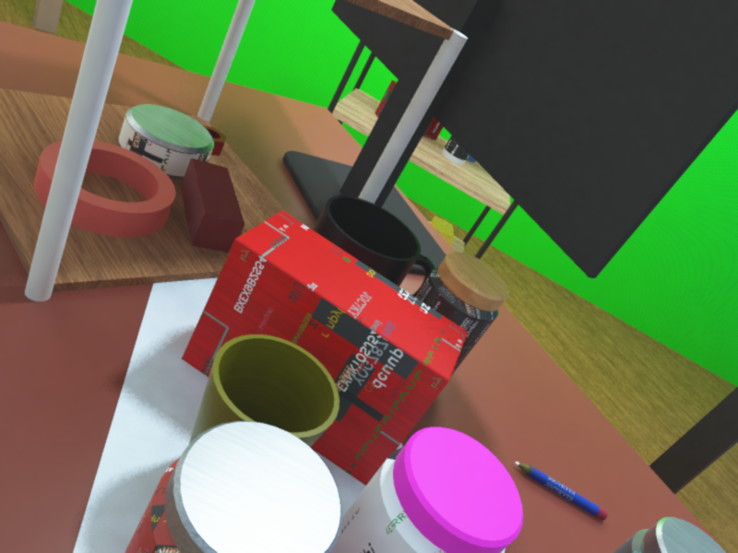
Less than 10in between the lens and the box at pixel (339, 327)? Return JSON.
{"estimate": false}

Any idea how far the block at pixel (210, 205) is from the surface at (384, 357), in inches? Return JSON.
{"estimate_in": 9.1}

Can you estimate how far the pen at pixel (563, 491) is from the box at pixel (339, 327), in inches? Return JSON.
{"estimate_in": 10.2}

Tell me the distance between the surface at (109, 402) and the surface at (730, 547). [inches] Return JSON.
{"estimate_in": 96.9}

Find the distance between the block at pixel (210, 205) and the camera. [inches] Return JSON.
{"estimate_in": 20.0}

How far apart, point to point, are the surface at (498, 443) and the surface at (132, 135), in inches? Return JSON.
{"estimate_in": 16.8}

